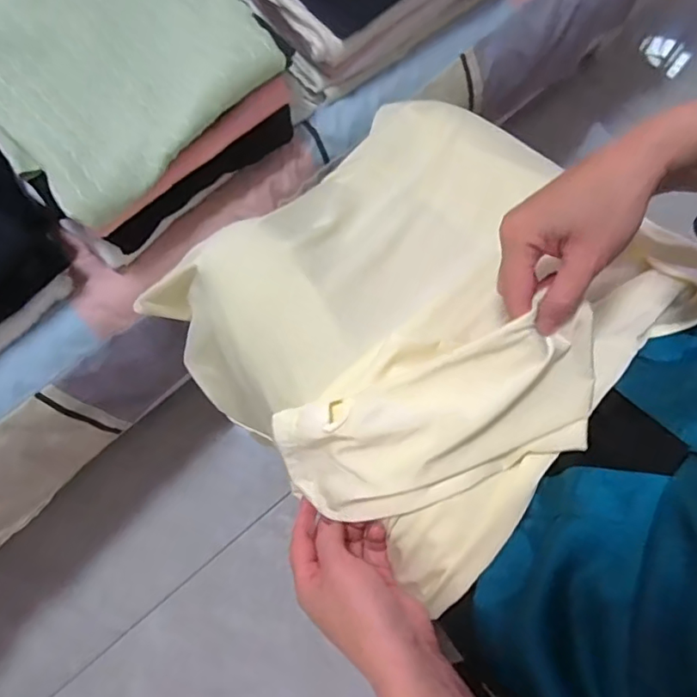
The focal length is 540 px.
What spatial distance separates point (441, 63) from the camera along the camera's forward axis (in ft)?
2.163

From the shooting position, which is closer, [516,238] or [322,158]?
[516,238]

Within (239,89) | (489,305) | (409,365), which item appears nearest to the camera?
(409,365)

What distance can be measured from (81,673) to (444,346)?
0.850 metres

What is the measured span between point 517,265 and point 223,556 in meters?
0.744

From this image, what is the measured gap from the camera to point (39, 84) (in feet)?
1.600

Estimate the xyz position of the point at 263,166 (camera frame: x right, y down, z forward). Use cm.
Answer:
(-9.2, -19.7, 58.8)

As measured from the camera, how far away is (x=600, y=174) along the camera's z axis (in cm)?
31.2

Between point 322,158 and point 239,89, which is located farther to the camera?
point 322,158

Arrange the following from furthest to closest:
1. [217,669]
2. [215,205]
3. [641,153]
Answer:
[217,669] > [215,205] > [641,153]

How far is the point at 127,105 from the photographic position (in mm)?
496

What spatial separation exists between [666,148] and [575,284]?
86 mm

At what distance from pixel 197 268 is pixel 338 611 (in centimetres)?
27.3

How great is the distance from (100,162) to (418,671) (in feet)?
1.526

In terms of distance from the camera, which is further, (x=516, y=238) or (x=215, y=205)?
(x=215, y=205)

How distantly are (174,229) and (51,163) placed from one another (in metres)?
0.139

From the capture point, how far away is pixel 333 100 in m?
0.618

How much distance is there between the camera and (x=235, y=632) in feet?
2.812

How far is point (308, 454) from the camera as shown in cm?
37.8

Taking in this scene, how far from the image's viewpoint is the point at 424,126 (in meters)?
0.517

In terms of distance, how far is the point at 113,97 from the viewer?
1.628 ft

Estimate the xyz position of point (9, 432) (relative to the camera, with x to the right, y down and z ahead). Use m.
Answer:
(-0.353, 0.088, 0.556)

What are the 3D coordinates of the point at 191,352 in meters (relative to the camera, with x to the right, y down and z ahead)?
(-0.137, 0.004, 0.466)
